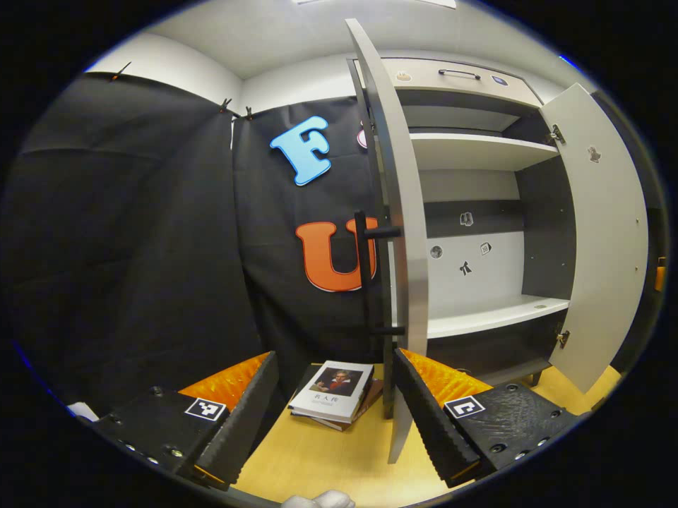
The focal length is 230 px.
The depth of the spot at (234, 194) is 82.5 centimetres.
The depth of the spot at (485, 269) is 61.3 centimetres.
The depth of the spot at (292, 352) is 91.9 centimetres.
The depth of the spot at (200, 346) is 57.5 centimetres.
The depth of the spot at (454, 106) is 40.4 centimetres.
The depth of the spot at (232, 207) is 78.1 centimetres.
